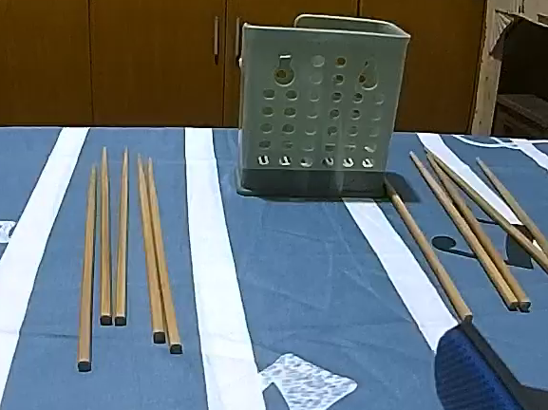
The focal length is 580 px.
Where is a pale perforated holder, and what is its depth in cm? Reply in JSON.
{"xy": [317, 82], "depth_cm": 44.4}
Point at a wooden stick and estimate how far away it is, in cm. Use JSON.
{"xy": [427, 253], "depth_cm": 39.2}
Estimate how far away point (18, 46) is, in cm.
156.8
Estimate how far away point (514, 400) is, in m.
0.087
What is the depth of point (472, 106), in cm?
167.6
